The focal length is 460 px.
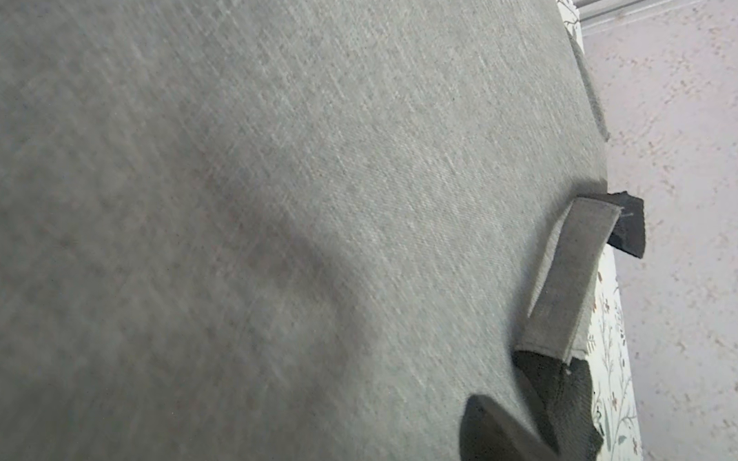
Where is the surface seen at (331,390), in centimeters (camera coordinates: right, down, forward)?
(-1.0, 3.5, 11.5)

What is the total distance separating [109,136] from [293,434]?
0.07m

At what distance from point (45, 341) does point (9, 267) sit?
12 millimetres

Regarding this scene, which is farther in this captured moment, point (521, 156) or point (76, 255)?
point (521, 156)

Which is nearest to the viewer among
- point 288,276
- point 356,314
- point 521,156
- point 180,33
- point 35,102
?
point 35,102

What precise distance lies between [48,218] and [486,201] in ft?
0.57

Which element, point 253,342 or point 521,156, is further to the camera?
point 521,156

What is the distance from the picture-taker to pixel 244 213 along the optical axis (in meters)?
0.10

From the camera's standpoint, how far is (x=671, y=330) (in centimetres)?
58.0

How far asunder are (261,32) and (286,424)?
0.08 meters

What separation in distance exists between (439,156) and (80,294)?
0.13 metres

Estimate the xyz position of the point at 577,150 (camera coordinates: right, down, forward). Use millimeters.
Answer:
(135, -53, 340)

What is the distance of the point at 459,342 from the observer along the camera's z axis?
176 mm

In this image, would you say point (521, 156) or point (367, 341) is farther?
point (521, 156)

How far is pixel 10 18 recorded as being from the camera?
0.194ft

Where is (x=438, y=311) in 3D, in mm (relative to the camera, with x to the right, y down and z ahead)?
(21, 24, 164)

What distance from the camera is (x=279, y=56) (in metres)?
0.11

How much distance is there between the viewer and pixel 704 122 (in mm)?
583

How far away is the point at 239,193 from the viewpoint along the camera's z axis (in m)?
0.10

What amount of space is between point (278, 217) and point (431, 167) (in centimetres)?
7.8

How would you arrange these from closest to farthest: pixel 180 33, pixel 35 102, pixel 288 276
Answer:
pixel 35 102
pixel 180 33
pixel 288 276

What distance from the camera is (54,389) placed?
0.214 feet

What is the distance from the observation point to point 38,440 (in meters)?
0.06
